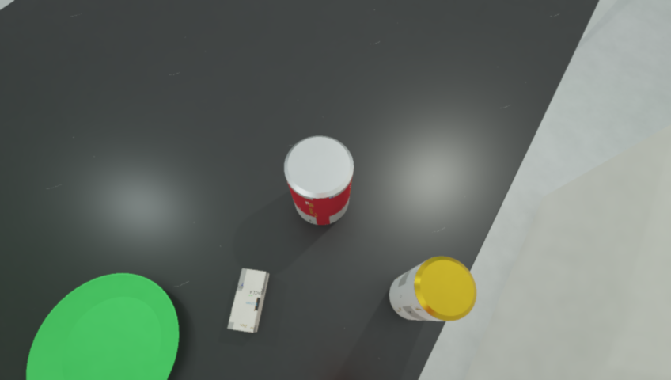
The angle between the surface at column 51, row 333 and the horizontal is 28 deg.
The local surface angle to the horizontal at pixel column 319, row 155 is 0 deg.
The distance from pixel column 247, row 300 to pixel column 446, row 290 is 22.4 centimetres.
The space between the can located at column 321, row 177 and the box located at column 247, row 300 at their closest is 8.2 centimetres.
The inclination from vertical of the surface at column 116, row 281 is 60 deg.
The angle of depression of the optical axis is 68 deg.
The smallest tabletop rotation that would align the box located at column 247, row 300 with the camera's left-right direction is 82 deg.
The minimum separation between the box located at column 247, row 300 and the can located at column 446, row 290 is 15.1 centimetres.
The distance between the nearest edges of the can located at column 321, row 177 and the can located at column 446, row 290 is 10.5 centimetres.
